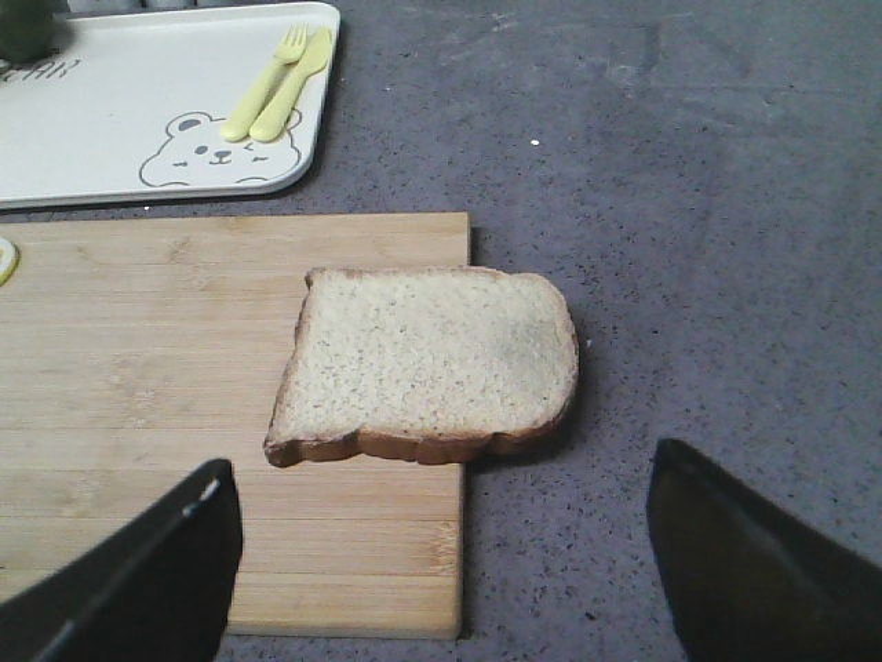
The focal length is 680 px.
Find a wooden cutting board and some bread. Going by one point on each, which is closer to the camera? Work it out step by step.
Wooden cutting board: pixel (145, 330), depth ~ 37.1 cm
Bread: pixel (430, 364), depth ~ 31.9 cm
Depths: 31.9 < 37.1
Answer: bread
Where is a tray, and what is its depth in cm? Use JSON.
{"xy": [112, 120], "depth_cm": 53.9}
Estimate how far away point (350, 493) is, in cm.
29.8
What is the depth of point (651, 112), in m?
0.494
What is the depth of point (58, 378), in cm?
35.4
